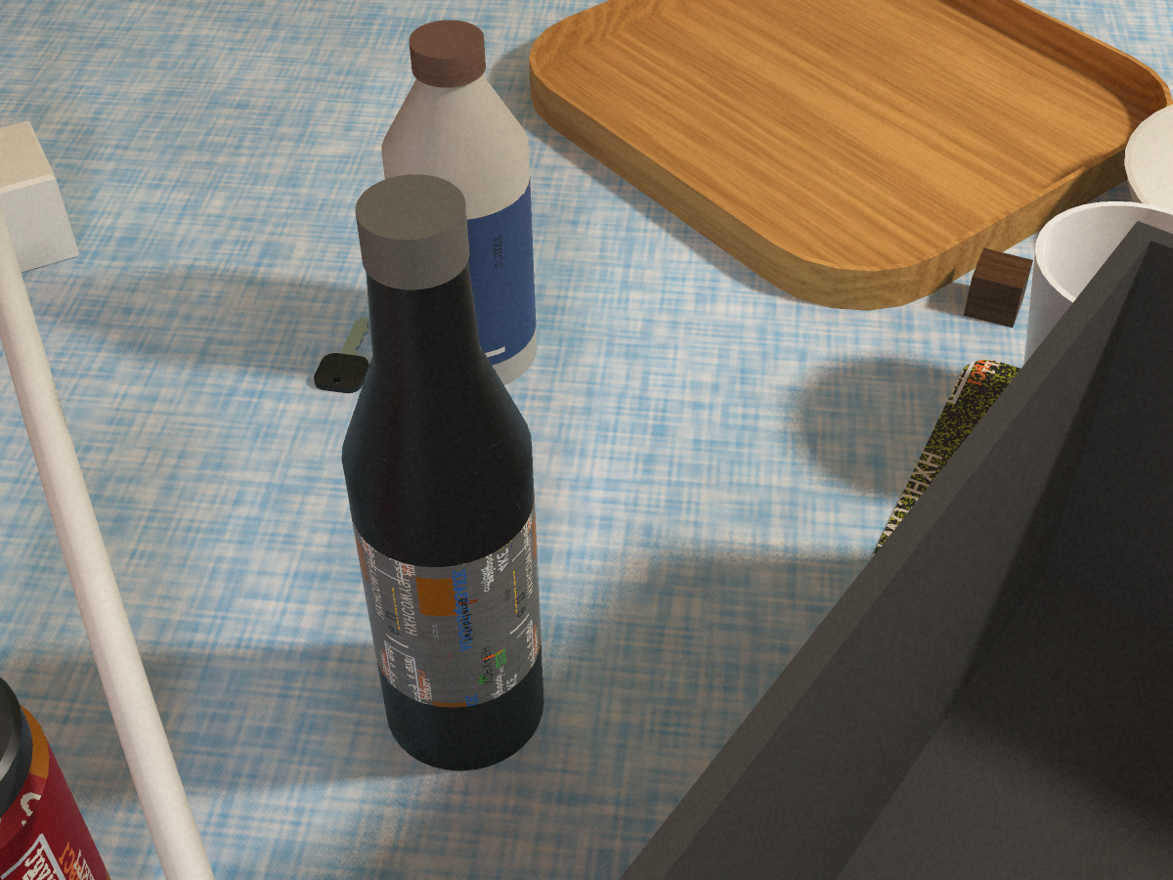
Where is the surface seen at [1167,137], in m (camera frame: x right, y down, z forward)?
(0.299, -0.156, 0.774)

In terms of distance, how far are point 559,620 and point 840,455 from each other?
15.3 cm

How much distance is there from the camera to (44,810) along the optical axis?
416 mm

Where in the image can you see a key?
(344, 364)

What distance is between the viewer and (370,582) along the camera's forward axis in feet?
1.617

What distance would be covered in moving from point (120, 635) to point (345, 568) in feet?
0.728

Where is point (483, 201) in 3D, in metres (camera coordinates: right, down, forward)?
(-0.043, -0.099, 0.622)

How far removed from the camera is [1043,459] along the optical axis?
19.73 inches

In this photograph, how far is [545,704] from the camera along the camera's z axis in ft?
1.874

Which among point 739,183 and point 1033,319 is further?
point 739,183

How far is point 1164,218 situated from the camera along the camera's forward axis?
61.9 centimetres

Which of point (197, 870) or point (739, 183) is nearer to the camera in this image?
point (197, 870)

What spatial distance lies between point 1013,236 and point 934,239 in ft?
0.129

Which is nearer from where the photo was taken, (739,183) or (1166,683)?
(1166,683)

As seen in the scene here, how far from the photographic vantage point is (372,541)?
0.473 metres

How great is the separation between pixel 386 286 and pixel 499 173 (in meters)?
0.219

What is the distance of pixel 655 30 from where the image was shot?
3.013ft

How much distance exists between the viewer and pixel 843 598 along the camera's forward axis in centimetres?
38.8

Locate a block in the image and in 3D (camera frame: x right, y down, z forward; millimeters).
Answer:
(998, 287), at (195, -72, 712)
